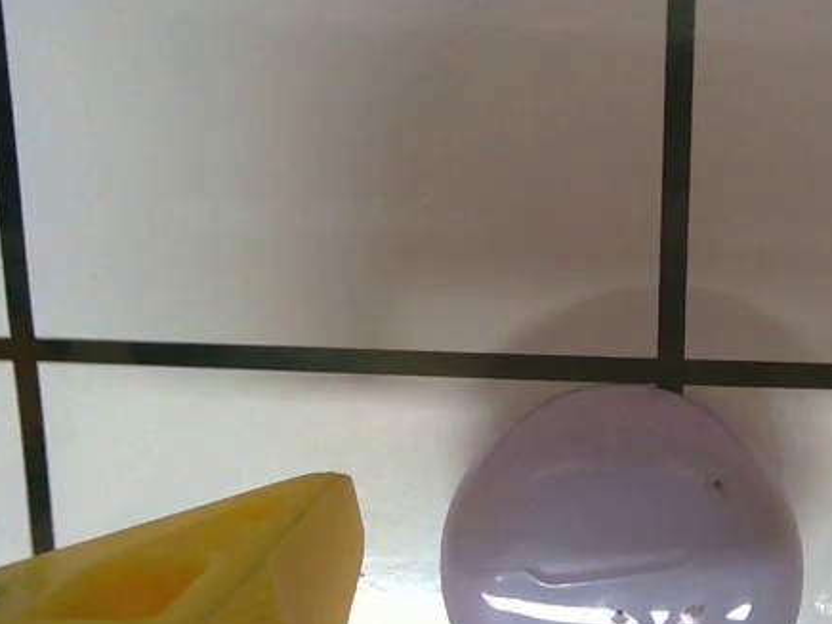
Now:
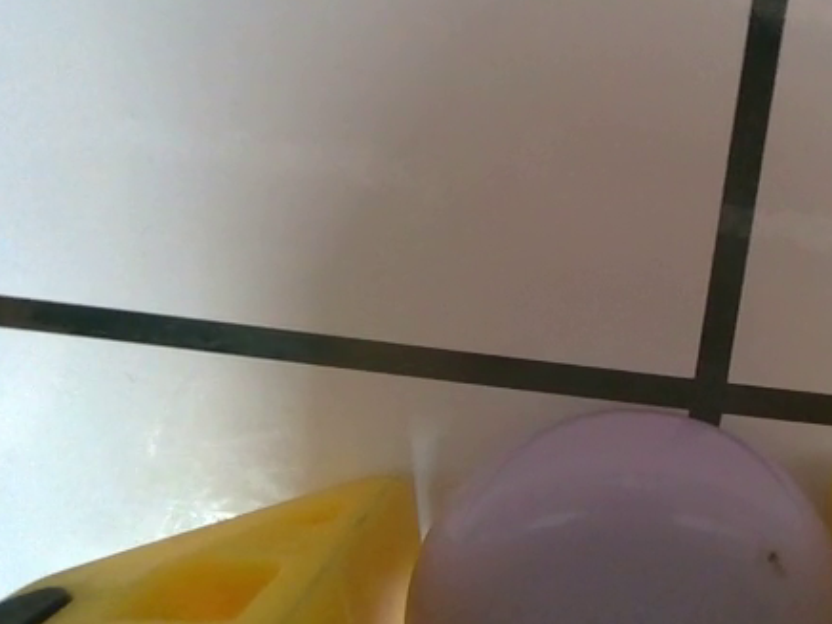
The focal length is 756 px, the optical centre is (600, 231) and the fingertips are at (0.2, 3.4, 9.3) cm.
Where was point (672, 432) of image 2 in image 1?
[637, 400]
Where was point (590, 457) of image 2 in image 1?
[569, 418]
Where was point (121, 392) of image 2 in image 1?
[203, 408]
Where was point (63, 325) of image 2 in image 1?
[157, 359]
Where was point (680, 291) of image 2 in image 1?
[636, 288]
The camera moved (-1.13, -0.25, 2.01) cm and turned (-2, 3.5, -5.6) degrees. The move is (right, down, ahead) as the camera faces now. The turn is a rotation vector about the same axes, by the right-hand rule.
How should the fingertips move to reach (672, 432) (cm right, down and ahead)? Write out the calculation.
Match in image 1: (637, 400)
Lens distortion: small
Corrected for the turn = (637, 400) rotated by (2, -3.5, 5.6) degrees = (576, 373)
Disparity in x = 576 - 672 = -96 px
Pixels from centre = 576 - 600 = -24 px
Depth = (focal length · move right - pixels from centre · move ahead) / disparity = (756 · (-1.13) - (-24) · 2.01) / (-96) = (-854.28 - (-48.24)) / (-96) = -806.04 / (-96) = 8.4 cm
Right of the camera = (x - centre x) · depth / focal length = (672 - 600) · 8.4 / 756 = 0.8 cm
Down from the camera = (y - centre y) · depth / focal length = (432 - 231) · 8.4 / 756 = 2.2 cm
Offset = (right, down, depth) - fingertips = (0.8, 2.2, 8.4) - (0.2, 3.4, 9.3) = (0.6, -1.2, -0.9) cm
Is that point where the fingertips would close? maybe
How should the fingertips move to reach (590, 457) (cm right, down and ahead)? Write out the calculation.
Match in image 1: (569, 418)
Lens distortion: small
Corrected for the turn = (569, 418) rotated by (2, -3.5, 5.6) degrees = (506, 385)
Disparity in x = 506 - 590 = -84 px
Pixels from centre = 506 - 600 = -94 px
Depth = (focal length · move right - pixels from centre · move ahead) / disparity = (756 · (-1.13) - (-94) · 2.01) / (-84) = (-854.28 - (-188.94)) / (-84) = -665.34 / (-84) = 7.9 cm
Right of the camera = (x - centre x) · depth / focal length = (590 - 600) · 7.9 / 756 = -0.1 cm
Down from the camera = (y - centre y) · depth / focal length = (457 - 231) · 7.9 / 756 = 2.4 cm
Offset = (right, down, depth) - fingertips = (-0.1, 2.4, 7.9) - (0.2, 3.4, 9.3) = (-0.3, -1.0, -1.4) cm
Is that point where the fingertips would close? maybe
